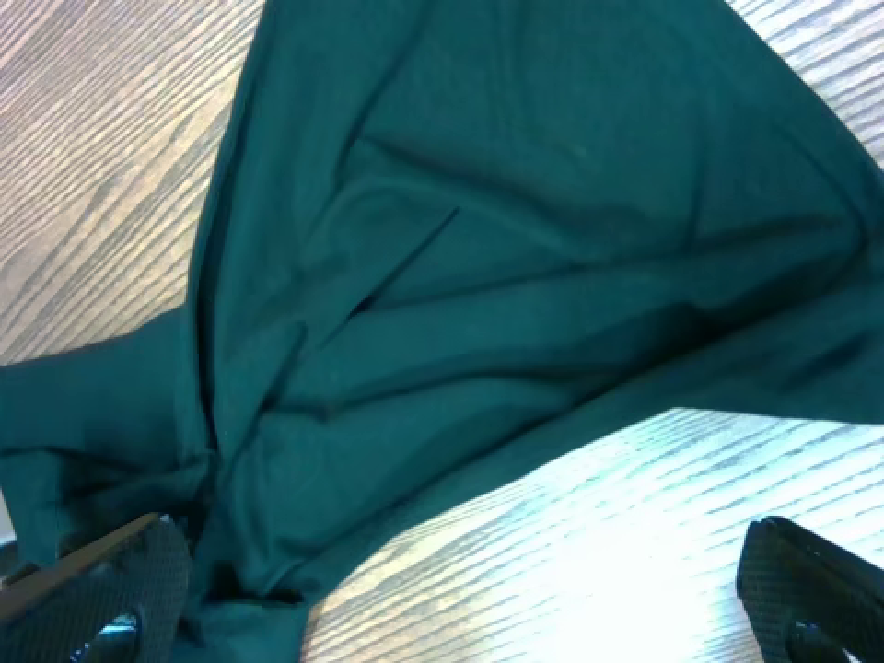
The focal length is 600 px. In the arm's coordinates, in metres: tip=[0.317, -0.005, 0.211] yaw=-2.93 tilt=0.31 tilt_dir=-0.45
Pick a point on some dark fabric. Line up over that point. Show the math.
Dark fabric: pixel (555, 232)
Where the gripper would land: (571, 302)
Offset right in the picture ~ -0.009 m
Offset up in the picture ~ 0.033 m
Picture right, in the arm's axes = (cos(yaw), sin(yaw)) = (cos(-2.93), sin(-2.93)) = (-0.978, -0.210)
Picture up, in the arm's axes = (-sin(yaw), cos(yaw)) = (0.210, -0.978)
Move = offset right * picture right + offset up * picture up = -0.009 * (-0.978, -0.210) + 0.033 * (0.210, -0.978) = (0.016, -0.030) m
New position = tip + move = (0.317, -0.005) + (0.016, -0.030) = (0.333, -0.035) m
Distance to move = sqrt(0.016**2 + (-0.030)**2) = 0.034 m
Already lined up (within 0.02 m)? 0.034 >= 0.02, so no
